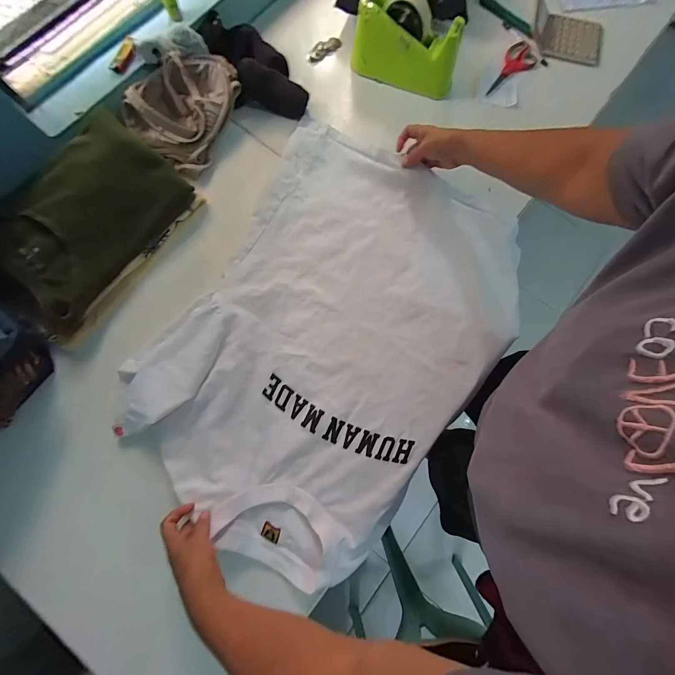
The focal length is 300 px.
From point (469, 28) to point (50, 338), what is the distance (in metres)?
0.995

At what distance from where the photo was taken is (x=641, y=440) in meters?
0.180

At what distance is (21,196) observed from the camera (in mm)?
462

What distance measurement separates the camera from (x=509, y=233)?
1.807ft

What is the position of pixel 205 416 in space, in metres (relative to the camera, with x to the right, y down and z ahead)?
(-0.206, 0.124, 0.466)

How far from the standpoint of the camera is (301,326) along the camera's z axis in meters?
0.516

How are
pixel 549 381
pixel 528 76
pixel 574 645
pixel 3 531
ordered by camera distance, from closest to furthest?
1. pixel 574 645
2. pixel 549 381
3. pixel 3 531
4. pixel 528 76

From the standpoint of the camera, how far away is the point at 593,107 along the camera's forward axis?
613mm

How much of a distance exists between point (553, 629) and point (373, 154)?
2.084 feet

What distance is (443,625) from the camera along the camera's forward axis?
67.2cm

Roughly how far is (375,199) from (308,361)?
32.7 cm

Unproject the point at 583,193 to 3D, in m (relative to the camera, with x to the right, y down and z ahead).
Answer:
(0.266, -0.155, 0.322)

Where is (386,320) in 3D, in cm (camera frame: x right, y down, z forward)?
(8.5, -2.9, 52.0)

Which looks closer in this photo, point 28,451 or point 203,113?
point 28,451

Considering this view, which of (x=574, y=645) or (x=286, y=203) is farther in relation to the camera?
(x=286, y=203)

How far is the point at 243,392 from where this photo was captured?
486 millimetres

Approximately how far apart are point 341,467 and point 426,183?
0.527 metres

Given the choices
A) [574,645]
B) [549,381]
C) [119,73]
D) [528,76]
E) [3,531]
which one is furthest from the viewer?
[528,76]

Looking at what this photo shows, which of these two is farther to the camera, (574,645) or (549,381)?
(549,381)

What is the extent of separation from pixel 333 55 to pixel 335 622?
1576mm

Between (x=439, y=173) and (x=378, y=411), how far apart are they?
1.465 ft

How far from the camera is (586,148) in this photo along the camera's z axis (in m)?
0.313

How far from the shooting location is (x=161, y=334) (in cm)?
49.4
